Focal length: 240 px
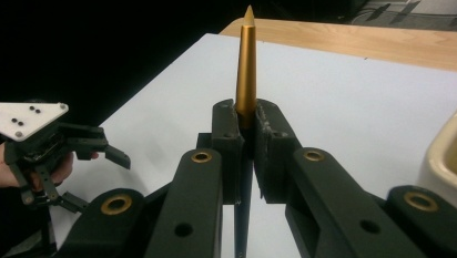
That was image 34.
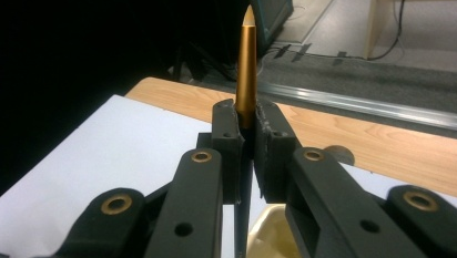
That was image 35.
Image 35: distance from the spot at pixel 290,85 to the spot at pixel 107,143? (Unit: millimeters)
Estimated: 1224 millimeters.
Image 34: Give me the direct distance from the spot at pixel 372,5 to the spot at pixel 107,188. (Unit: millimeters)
~1824 millimeters
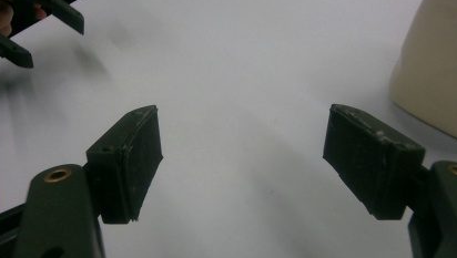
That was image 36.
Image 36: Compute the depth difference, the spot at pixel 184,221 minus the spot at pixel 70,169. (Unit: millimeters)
93 millimeters more distance.
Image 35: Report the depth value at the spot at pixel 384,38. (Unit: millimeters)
It's roughly 1540 millimeters from the lens.
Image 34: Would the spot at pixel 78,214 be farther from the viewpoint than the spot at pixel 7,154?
Yep
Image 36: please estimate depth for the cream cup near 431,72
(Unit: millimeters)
Roughly 138 millimeters.
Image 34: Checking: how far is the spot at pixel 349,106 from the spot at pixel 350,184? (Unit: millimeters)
About 271 millimeters, straight-line.
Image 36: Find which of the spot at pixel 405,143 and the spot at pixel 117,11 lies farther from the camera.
Probably the spot at pixel 117,11.
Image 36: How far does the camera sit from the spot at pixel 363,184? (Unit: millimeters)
Roughly 82 millimeters.
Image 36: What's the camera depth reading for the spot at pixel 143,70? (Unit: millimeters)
Roughly 281 millimeters from the viewpoint.
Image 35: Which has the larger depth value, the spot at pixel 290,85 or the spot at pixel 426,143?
The spot at pixel 290,85, I'd say.
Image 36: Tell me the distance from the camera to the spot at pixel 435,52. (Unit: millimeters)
That's 131 millimeters.
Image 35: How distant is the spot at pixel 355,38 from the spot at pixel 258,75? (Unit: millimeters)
Straight line: 703 millimeters.
